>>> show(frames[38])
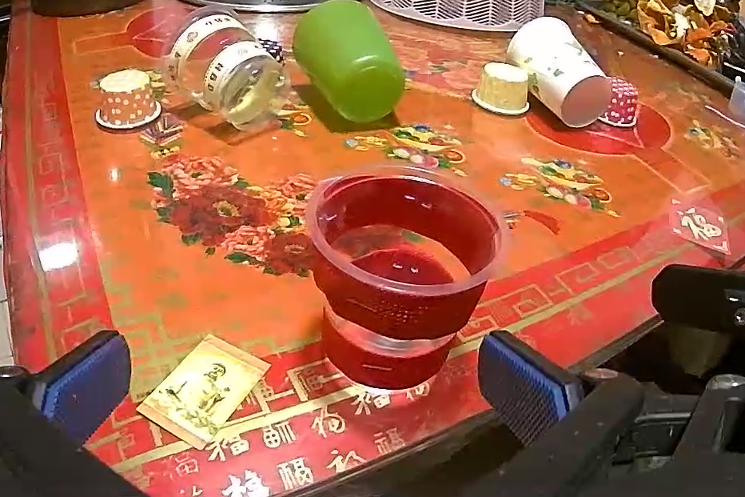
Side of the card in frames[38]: left.
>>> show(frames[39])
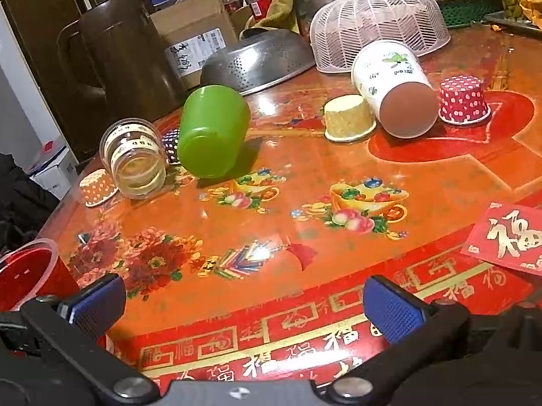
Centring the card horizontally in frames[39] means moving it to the left.
